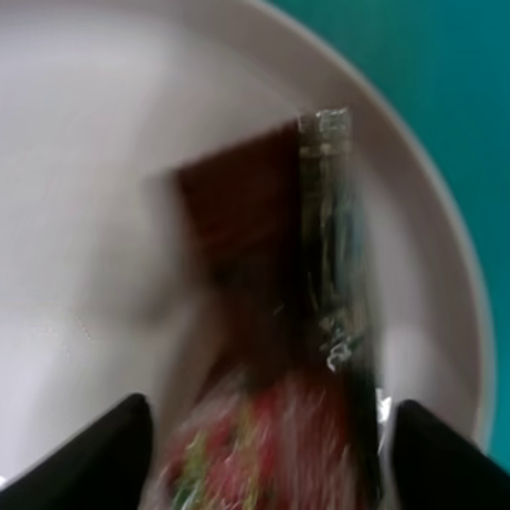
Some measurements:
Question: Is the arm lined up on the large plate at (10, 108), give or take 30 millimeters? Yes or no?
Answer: no

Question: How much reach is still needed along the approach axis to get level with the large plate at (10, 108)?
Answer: Approx. 3.6 centimeters.

